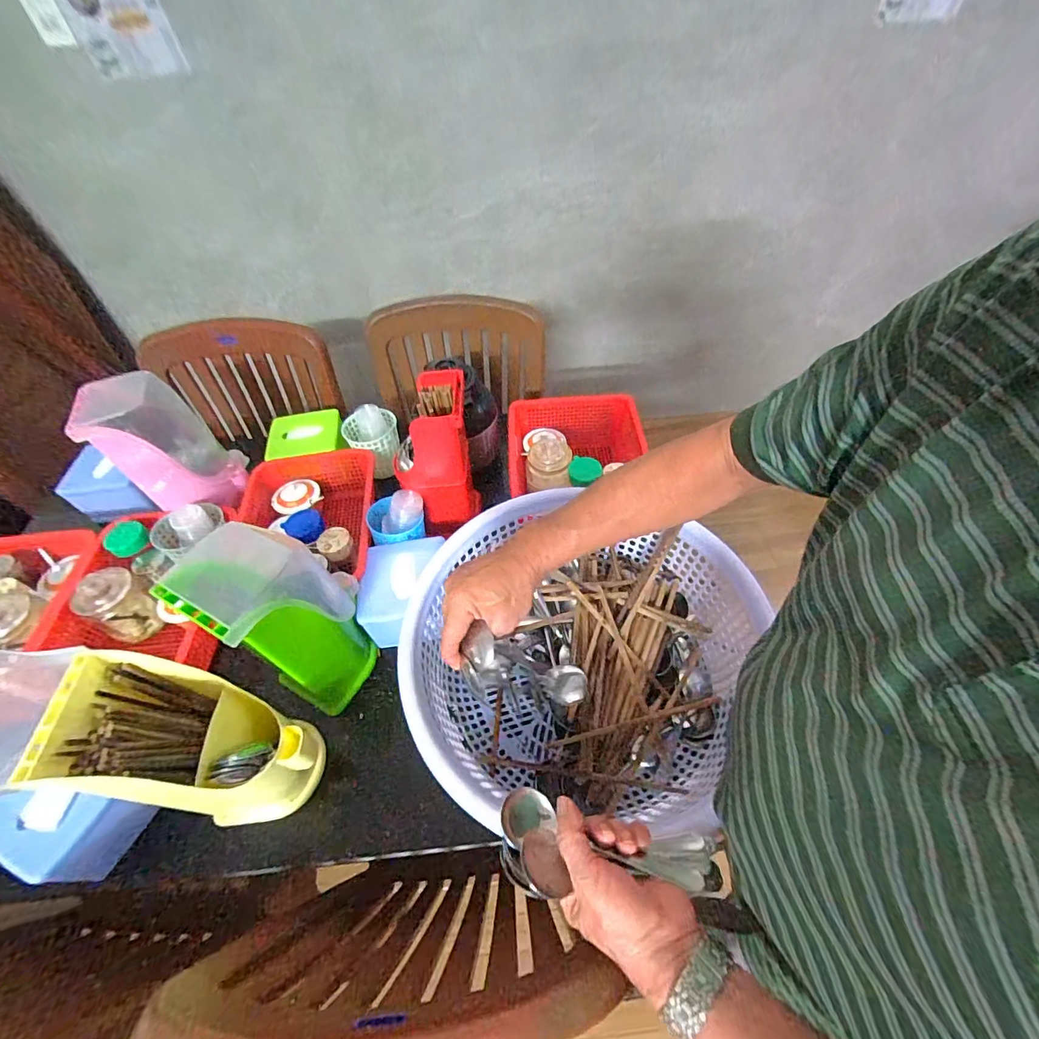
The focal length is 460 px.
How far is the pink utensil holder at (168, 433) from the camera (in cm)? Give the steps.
Opposite edges: (84, 385), (237, 504)
Actual size ≈ 31.7 cm
Size in pixels = √((237 - 84)² + (504 - 385)²) = 194 px
Distance from the camera = focal length · actual size / size in pixels = 460 · 31.7 / 194 = 75.2 cm
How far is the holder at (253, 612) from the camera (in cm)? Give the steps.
Opposite edges: (189, 548), (371, 674)
Actual size ≈ 28.4 cm
Size in pixels = √((371 - 189)² + (674 - 548)²) = 221 px
Distance from the camera = focal length · actual size / size in pixels = 460 · 28.4 / 221 = 59.1 cm
